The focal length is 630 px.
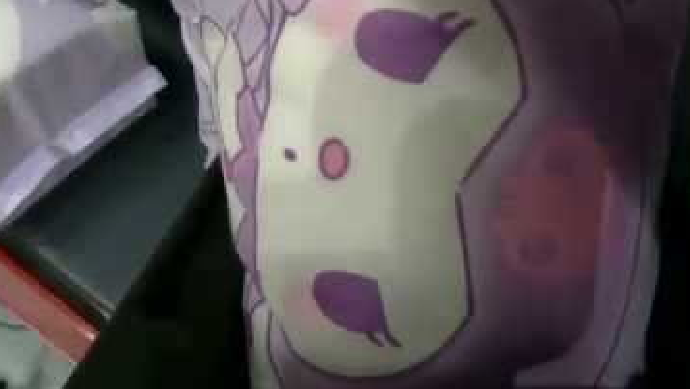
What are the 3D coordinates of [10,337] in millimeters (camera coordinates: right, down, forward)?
(-517, 221, 1037)

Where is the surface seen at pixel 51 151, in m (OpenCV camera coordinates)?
(-0.116, -0.018, 0.260)

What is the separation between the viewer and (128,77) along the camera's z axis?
273mm

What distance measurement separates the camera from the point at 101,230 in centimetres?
30.9

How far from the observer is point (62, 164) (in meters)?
0.269

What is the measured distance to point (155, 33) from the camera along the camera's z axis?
347 millimetres

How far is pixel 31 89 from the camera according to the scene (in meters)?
0.237

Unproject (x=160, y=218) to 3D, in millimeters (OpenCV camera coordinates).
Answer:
(-89, 11, 317)

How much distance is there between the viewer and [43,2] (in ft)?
0.768

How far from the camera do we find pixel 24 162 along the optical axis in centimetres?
25.4

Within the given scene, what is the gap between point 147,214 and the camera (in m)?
0.316

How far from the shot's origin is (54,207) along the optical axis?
310 mm
